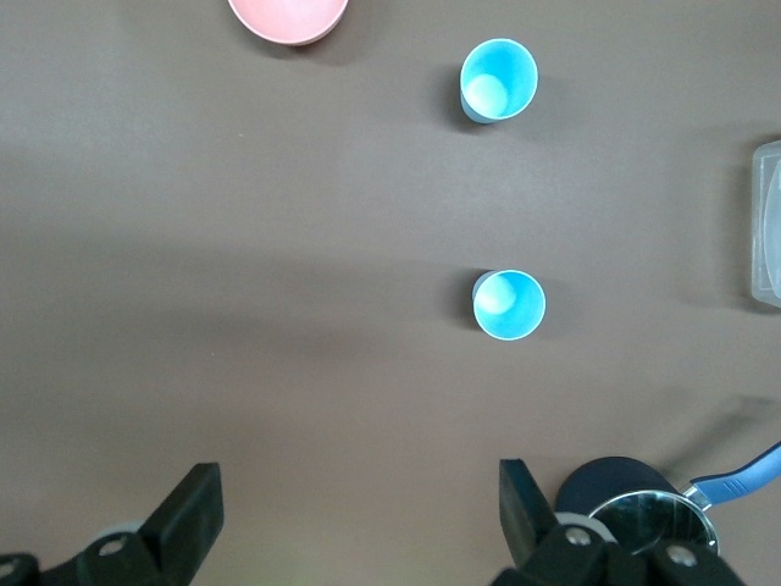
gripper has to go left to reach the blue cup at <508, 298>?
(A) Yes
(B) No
B
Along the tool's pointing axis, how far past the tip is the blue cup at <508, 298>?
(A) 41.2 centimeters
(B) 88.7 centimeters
A
